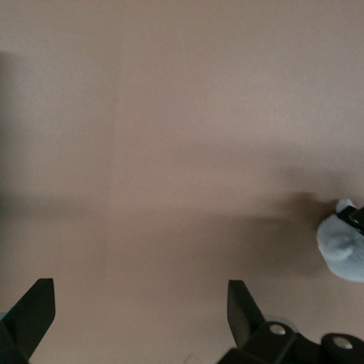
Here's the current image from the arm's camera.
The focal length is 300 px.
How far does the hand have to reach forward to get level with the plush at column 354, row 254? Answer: About 17.1cm
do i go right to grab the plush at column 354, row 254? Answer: Yes
